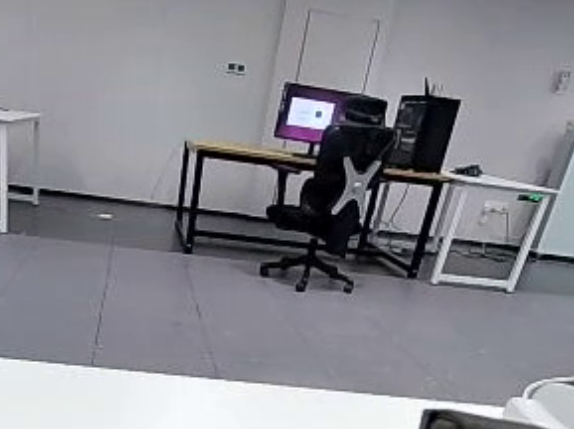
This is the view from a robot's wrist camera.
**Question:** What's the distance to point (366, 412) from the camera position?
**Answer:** roughly 42.0 cm

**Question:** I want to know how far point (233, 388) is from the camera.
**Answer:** roughly 41.8 cm

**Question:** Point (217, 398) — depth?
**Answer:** roughly 40.0 cm

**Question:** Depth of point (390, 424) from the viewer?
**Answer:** roughly 40.8 cm

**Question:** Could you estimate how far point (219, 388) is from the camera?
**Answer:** roughly 41.4 cm

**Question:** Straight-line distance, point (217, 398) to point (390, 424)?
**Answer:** roughly 12.0 cm

